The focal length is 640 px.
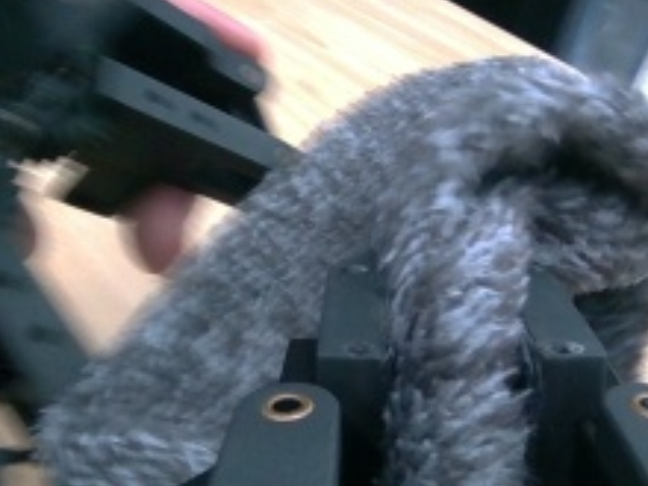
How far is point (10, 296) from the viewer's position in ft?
0.343

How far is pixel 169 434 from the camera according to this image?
90 mm

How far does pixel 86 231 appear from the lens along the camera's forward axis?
10.89 inches

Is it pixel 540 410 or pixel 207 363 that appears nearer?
pixel 540 410

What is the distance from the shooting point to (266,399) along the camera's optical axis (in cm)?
7.1

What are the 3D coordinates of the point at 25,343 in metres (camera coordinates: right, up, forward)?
(-0.046, -0.016, 0.103)

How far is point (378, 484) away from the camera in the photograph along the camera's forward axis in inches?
2.97

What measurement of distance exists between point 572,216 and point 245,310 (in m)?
0.051

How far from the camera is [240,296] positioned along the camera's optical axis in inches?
3.93

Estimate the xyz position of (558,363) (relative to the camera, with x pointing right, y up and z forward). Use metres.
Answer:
(0.027, -0.014, 0.071)

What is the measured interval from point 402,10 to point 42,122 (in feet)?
1.597

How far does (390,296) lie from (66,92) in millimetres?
74

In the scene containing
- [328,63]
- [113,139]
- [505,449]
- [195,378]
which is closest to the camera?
[505,449]

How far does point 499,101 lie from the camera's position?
0.093 metres

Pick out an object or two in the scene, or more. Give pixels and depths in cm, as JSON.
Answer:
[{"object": "cloth", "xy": [466, 357], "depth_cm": 7.5}]

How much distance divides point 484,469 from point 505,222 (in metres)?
0.033

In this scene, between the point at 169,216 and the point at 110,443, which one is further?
the point at 169,216

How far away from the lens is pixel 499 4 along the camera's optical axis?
1357 millimetres
